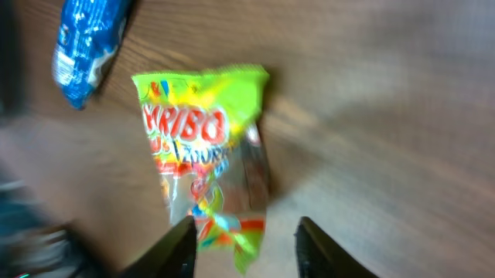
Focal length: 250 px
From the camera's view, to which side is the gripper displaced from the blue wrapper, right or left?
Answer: right
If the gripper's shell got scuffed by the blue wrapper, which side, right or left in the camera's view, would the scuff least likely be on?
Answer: right
